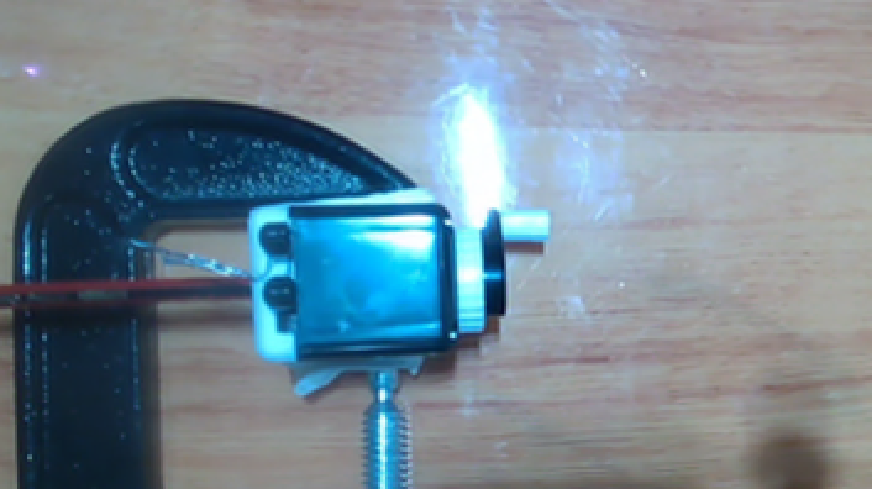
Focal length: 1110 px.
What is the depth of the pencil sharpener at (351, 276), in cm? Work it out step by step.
Physical size ≈ 7.7 cm
Edges: (254, 281), (505, 270)
Size in the image = sqrt((505 - 254)^2 + (281 - 270)^2) = 251 px
Depth = focal length * physical size / size in the image = 1110 * 7.7 / 251 = 34.1 cm
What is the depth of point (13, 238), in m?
0.398
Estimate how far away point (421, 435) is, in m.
0.405
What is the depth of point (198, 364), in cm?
40.2
